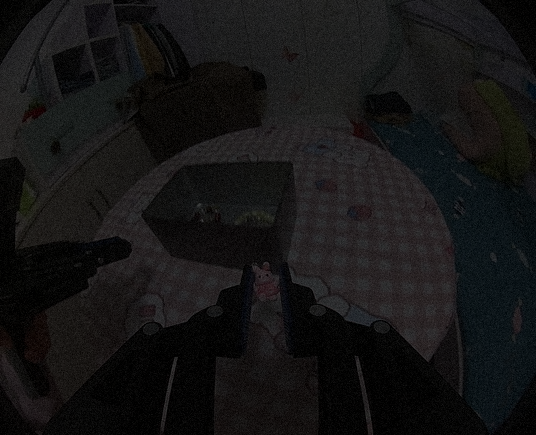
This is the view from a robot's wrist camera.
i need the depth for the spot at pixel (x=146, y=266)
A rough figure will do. 230 mm
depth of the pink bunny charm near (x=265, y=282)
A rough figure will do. 128 mm
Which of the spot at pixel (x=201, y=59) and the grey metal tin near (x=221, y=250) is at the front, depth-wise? The grey metal tin near (x=221, y=250)
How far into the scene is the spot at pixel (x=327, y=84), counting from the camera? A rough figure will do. 1228 mm
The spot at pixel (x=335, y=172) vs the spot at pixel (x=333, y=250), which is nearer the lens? The spot at pixel (x=333, y=250)
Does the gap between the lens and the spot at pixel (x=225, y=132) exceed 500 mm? Yes
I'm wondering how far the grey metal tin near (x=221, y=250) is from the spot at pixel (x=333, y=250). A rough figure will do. 112 mm
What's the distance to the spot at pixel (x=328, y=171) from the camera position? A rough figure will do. 304 mm
